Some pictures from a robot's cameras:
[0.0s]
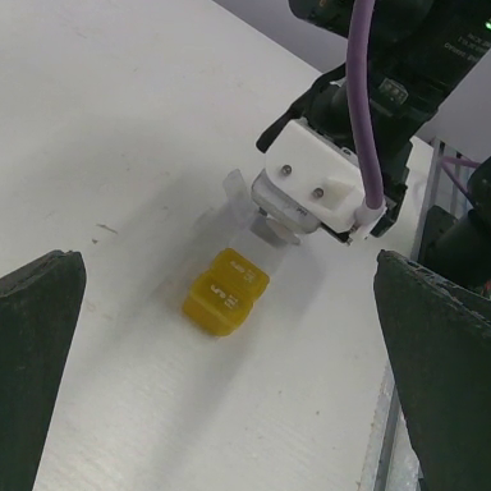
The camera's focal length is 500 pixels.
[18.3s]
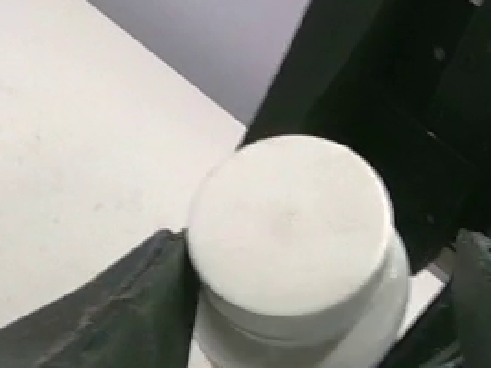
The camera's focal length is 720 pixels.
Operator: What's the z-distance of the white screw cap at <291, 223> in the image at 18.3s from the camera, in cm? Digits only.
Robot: 13.4
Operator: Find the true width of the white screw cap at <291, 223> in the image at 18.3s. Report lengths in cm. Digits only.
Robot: 3.7
